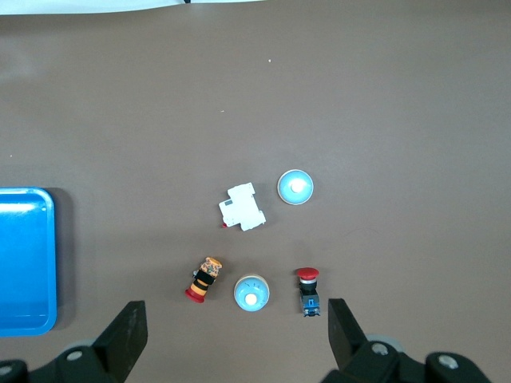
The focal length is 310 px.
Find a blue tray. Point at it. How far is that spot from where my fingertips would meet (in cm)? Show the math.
Where the fingertips would meet: at (236, 305), depth ≈ 16.4 cm
Blue tray: at (27, 213), depth ≈ 56.9 cm
Ahead = object depth − fingertip depth = 56.9 − 16.4 = 40.5 cm
Right of the fingertips ≈ -41.7 cm
Down from the fingertips ≈ -2.1 cm
Straight-line distance = √(ahead² + right² + down²) = √(40.5² + (-41.7)² + (-2.1)²) = 58.2 cm
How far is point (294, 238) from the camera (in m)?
0.568
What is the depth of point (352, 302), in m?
0.567
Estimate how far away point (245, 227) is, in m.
0.535
